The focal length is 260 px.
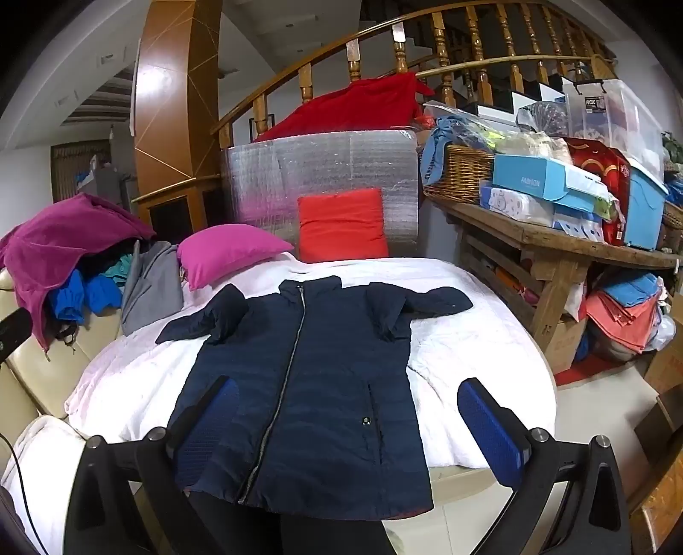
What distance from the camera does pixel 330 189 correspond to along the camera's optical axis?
119.5 centimetres

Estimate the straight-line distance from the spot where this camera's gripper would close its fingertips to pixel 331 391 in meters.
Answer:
0.314

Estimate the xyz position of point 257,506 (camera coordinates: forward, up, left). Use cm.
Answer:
(23.6, -25.4, 10.9)

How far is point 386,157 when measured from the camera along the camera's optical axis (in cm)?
109.1

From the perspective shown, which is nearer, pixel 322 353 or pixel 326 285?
pixel 322 353

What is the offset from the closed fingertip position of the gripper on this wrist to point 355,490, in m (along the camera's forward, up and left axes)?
(0.134, -0.199, -0.011)

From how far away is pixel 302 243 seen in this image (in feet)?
3.687

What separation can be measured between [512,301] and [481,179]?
1.593 ft

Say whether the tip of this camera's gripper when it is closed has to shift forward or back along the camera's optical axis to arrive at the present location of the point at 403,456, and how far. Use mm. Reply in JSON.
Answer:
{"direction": "forward", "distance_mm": 181}

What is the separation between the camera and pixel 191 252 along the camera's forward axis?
0.788m

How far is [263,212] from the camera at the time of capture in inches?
49.01

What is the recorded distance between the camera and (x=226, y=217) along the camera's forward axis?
1.248 meters

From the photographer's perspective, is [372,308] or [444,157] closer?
[372,308]

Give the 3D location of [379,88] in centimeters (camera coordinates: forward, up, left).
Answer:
(94.7, 101.8, -16.2)

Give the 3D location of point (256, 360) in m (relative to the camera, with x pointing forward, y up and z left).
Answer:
(0.511, -0.125, 0.185)

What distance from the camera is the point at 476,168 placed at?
0.733 meters

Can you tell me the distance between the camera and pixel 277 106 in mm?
3225

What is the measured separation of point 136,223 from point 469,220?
4.312 ft

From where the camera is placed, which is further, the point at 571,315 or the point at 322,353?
the point at 571,315

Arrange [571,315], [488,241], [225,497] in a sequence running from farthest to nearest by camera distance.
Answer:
[488,241] > [571,315] > [225,497]

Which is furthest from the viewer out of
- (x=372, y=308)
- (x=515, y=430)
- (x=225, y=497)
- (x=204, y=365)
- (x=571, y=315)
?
(x=571, y=315)

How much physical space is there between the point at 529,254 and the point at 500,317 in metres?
0.424

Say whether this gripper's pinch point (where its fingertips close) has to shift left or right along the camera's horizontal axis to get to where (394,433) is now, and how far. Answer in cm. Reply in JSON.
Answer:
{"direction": "right", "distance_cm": 6.9}

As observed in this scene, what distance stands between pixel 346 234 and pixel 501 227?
2.197 feet

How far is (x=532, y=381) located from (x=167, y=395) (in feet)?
2.505

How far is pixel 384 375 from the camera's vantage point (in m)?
0.452

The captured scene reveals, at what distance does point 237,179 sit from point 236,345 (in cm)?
96.5
